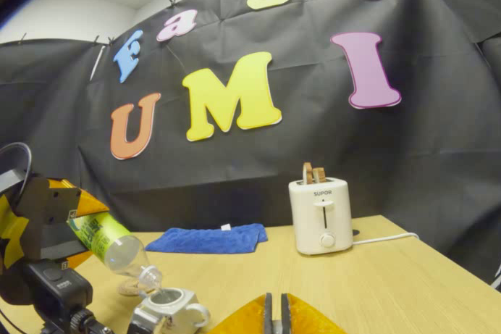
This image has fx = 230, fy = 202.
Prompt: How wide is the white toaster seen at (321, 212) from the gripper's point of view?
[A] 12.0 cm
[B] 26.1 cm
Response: A

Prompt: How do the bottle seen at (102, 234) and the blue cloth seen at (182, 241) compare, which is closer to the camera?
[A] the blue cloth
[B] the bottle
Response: B

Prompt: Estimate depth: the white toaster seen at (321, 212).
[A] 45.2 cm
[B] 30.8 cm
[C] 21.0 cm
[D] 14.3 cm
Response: A

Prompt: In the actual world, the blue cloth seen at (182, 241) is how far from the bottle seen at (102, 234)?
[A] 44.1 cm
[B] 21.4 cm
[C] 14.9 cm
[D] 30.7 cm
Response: A

